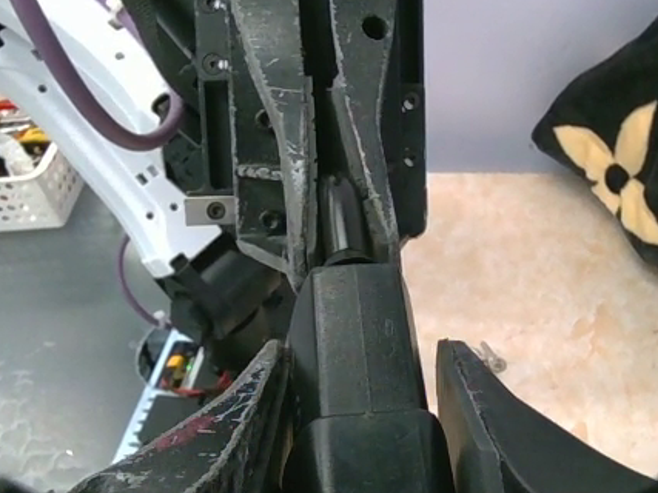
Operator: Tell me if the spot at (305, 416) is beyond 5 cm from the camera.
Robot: yes
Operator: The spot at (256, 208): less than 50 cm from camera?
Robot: yes
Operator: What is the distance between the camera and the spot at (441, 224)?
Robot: approximately 70.0 cm
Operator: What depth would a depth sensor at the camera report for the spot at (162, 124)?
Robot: approximately 32.1 cm
